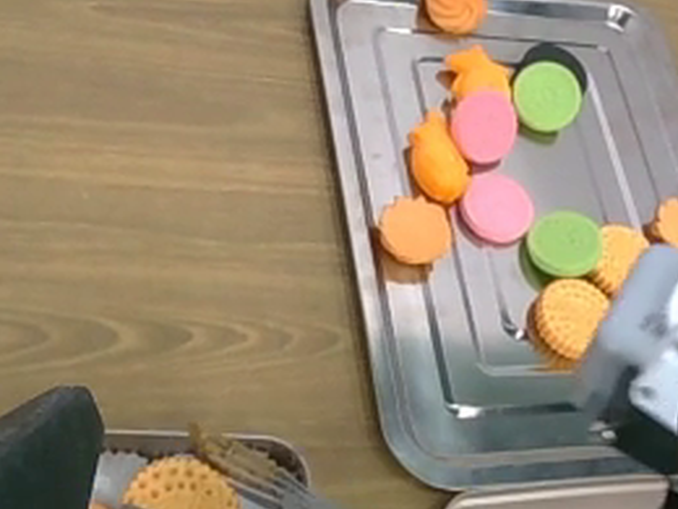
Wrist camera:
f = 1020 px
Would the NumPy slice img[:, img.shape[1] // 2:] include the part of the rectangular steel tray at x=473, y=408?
Yes
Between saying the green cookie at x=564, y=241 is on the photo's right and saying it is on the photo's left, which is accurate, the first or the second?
The first
